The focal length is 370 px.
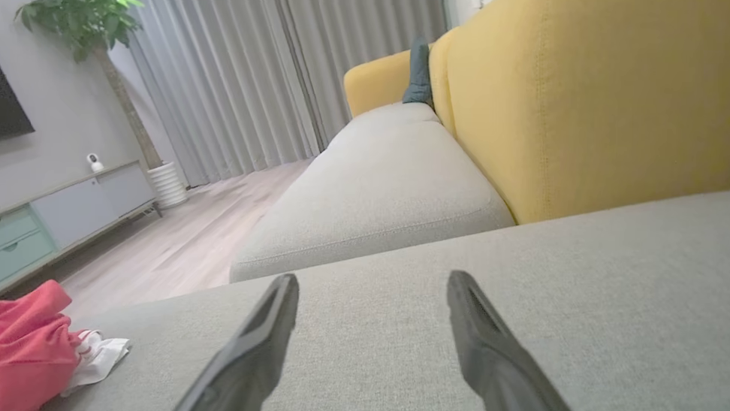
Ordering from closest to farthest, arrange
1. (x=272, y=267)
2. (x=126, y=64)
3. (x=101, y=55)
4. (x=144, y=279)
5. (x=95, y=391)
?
(x=95, y=391)
(x=272, y=267)
(x=144, y=279)
(x=101, y=55)
(x=126, y=64)

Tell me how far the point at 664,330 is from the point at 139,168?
3.48 meters

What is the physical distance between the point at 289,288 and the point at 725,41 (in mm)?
635

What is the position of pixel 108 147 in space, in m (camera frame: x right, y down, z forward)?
(-2.167, -0.486, 3.188)

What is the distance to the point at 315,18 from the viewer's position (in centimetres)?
362.1

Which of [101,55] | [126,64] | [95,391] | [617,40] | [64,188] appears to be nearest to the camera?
[95,391]

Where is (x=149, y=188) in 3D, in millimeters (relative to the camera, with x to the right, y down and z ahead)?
(-1779, -133, 3095)

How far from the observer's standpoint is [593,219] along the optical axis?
0.43 meters

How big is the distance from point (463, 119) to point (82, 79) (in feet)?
10.85

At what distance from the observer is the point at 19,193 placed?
2.37 meters

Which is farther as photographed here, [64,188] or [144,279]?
[64,188]

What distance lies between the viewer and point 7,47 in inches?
100.53

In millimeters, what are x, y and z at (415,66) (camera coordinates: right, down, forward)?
(315, -852, 2415)

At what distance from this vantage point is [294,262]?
2.227ft

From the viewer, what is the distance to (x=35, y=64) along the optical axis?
8.969ft

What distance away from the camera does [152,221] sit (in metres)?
3.06

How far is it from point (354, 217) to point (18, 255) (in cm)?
225.6

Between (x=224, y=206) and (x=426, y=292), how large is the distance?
2724 millimetres

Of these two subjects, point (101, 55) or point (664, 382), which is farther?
point (101, 55)

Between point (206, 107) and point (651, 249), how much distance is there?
4.19 metres

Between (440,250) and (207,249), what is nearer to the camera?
(440,250)

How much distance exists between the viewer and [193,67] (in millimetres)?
3822

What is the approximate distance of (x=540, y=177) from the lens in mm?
572
